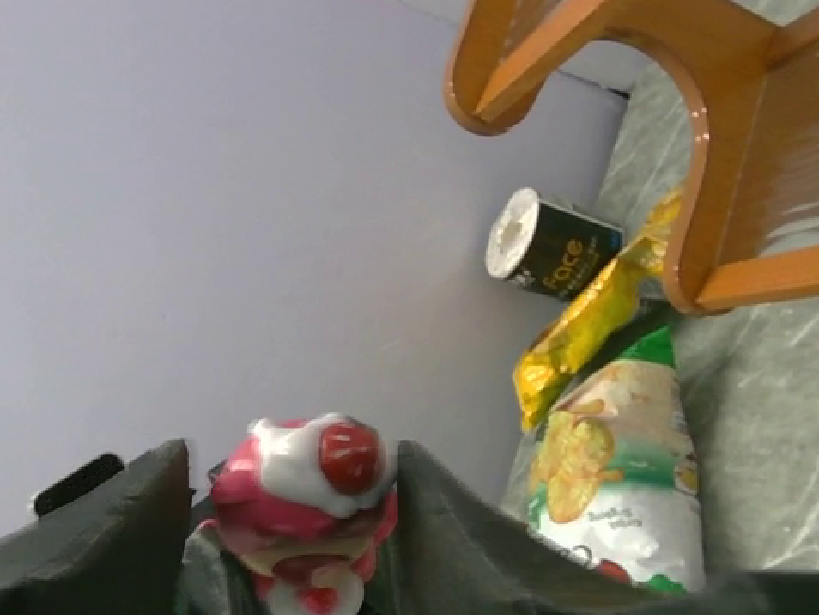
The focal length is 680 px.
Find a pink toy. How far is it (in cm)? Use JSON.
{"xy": [304, 499], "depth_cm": 12.8}
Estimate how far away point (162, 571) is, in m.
0.122
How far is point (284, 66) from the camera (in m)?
0.739
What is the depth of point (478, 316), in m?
0.781
